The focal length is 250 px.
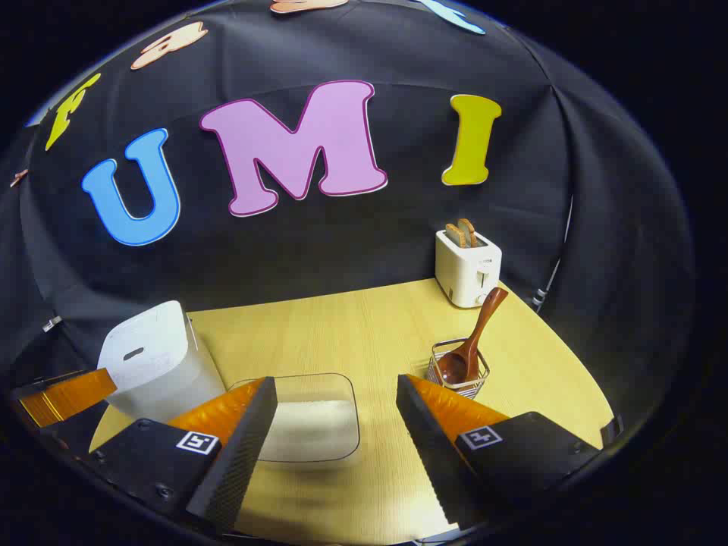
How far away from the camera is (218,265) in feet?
1.863

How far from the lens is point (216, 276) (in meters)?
0.590

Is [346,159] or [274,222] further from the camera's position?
[274,222]

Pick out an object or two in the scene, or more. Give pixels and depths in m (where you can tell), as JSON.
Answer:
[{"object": "wire chopstick holder", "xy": [458, 375]}, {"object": "rice container", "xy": [310, 425], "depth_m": 0.325}, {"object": "white toaster", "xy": [467, 265], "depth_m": 0.542}, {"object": "rice cooker", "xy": [155, 368], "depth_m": 0.228}, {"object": "brown wooden spoon", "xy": [469, 345], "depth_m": 0.337}]

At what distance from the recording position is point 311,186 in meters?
0.488

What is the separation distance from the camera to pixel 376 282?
74.3 cm

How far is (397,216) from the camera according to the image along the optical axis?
0.608 meters

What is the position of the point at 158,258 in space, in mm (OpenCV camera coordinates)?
(-558, -50, 496)

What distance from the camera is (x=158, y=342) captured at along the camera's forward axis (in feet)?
0.922

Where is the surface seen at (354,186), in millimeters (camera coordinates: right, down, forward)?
(-16, -218, 512)

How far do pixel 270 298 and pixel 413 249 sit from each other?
457 millimetres

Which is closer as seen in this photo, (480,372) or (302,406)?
(480,372)

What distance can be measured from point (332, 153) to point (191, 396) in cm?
56.6

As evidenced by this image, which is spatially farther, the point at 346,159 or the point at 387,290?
the point at 387,290

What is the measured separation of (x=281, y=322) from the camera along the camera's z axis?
0.631m

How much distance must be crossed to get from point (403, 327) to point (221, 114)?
0.670m

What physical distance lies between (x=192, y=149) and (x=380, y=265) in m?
0.588

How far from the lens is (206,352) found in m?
0.405
